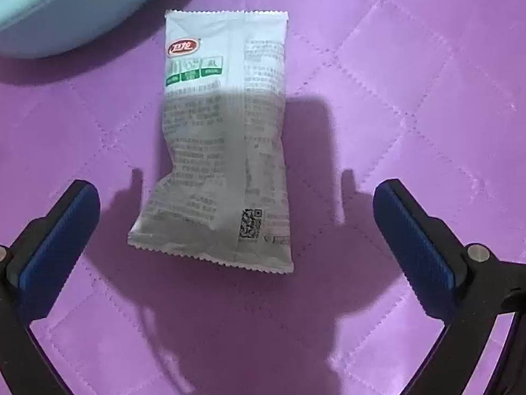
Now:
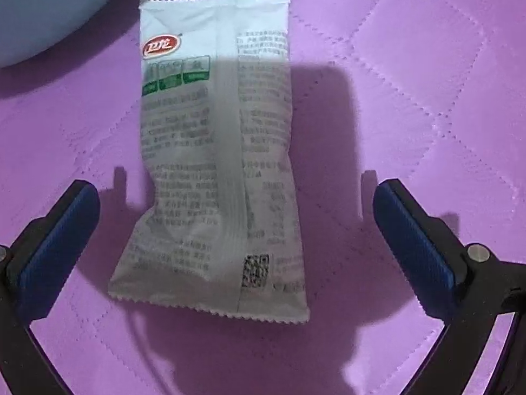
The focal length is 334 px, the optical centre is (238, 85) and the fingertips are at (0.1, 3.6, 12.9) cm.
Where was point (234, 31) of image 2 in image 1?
[242, 39]
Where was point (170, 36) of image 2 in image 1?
[191, 40]
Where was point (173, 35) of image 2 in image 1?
[194, 39]
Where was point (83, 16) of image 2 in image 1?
[114, 21]
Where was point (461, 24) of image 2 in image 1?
[432, 42]
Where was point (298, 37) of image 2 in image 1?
[293, 46]
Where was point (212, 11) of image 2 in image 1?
[225, 22]
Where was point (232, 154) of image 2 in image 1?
[236, 132]
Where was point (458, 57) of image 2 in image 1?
[427, 68]
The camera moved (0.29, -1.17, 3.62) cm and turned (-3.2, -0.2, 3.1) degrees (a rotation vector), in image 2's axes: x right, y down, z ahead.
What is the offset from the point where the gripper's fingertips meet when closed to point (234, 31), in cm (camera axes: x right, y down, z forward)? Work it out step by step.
Same point in image 1: (242, 39)
Lens distortion: small
Corrected for the turn = (242, 39) rotated by (3.2, 0.2, -3.1) degrees = (240, 20)
Shift in y = 20 − 31 = -11 px
Pixels from centre = 20 − 85 = -65 px
Depth = (focal length × move down − pixels from centre × move ahead) ÷ shift = (334 × (-1.17) − (-65) × 3.62) ÷ (-11) = (-390.78 − (-235.3)) ÷ (-11) = -155.48 ÷ (-11) = 14.1 cm
Right of the camera = (x − centre x) × depth ÷ focal length = (234 − 238) × 14.1 ÷ 334 = -0.2 cm
Down from the camera = (y − centre y) × depth ÷ focal length = (31 − 85) × 14.1 ÷ 334 = -2.3 cm
From the fingertips = (right, down, depth) − fingertips = (-0.2, -2.3, 14.1) − (0.1, 3.6, 12.9) = (-0.3, -5.9, 1.2) cm
Is that point where the fingertips would close? no
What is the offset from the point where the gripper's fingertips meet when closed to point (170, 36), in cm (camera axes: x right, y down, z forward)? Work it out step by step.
Same point in image 1: (191, 40)
Lens distortion: small
Corrected for the turn = (191, 40) rotated by (3.2, 0.2, -3.1) degrees = (189, 23)
Shift in x = 189 − 170 = 19 px
Pixels from centre = 189 − 238 = -49 px
Depth = (focal length × move right − pixels from centre × move ahead) ÷ shift = (334 × 0.29 − (-49) × 3.62) ÷ 19 = (96.86 − (-177.38)) ÷ 19 = 274.24 ÷ 19 = 14.4 cm
Right of the camera = (x − centre x) × depth ÷ focal length = (170 − 238) × 14.4 ÷ 334 = -2.9 cm
Down from the camera = (y − centre y) × depth ÷ focal length = (36 − 85) × 14.4 ÷ 334 = -2.1 cm
From the fingertips = (right, down, depth) − fingertips = (-2.9, -2.1, 14.4) − (0.1, 3.6, 12.9) = (-3.0, -5.7, 1.5) cm
Is that point where the fingertips would close? no
